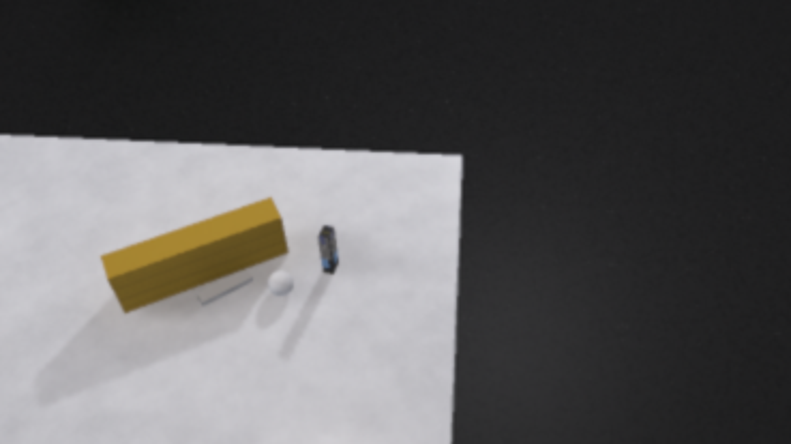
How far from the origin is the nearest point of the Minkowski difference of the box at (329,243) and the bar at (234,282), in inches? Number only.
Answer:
3.4
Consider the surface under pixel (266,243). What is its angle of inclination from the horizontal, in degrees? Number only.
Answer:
90
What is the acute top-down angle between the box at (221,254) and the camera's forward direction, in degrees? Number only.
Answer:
66
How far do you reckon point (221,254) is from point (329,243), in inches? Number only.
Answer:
5.2
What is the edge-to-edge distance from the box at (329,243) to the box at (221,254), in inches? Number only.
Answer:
2.1
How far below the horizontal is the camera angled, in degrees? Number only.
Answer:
50
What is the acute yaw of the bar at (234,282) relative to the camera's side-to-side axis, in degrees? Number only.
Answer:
33
